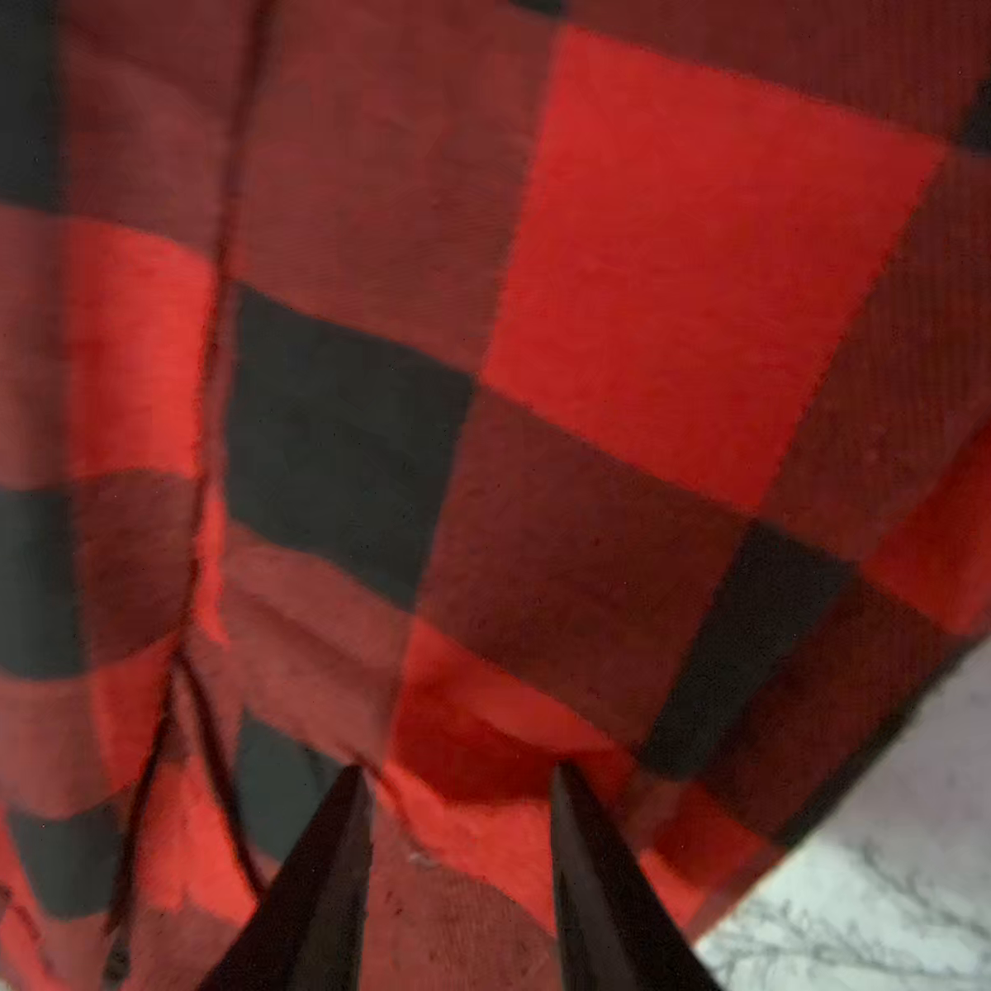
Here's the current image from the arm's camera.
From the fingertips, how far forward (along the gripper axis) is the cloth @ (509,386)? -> ~1.6 cm
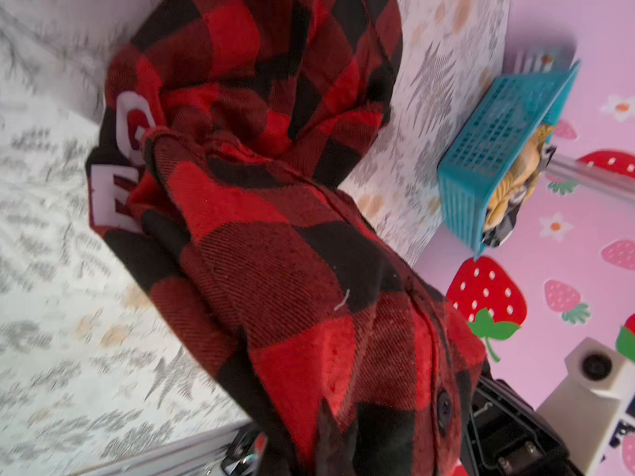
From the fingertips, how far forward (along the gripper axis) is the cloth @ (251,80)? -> ~14.9 cm
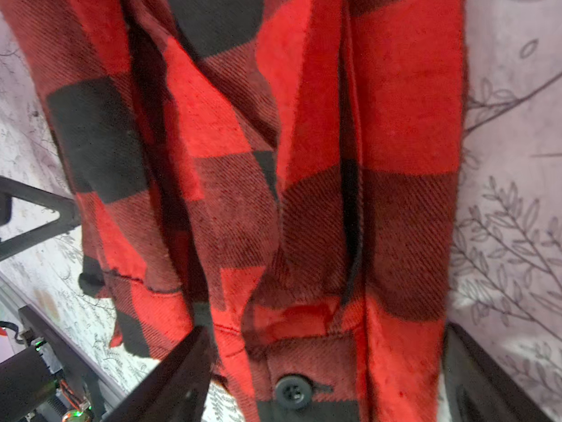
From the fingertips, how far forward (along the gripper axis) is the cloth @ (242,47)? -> ~3.5 cm
